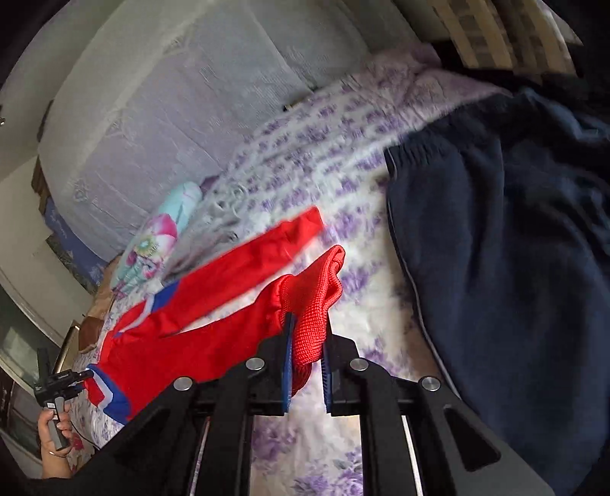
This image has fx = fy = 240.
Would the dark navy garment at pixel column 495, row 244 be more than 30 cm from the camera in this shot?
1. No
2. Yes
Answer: 1
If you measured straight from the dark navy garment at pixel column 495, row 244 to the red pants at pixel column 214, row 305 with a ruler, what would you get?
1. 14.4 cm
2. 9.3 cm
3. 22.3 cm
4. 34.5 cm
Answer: 4
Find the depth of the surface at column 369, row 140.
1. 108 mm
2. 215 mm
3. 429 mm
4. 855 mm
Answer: 3
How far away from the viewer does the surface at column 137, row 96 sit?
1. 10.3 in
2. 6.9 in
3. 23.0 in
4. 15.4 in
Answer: 3
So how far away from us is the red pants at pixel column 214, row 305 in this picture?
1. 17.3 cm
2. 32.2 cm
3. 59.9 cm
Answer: 2
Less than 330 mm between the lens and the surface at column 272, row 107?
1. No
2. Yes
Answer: 1
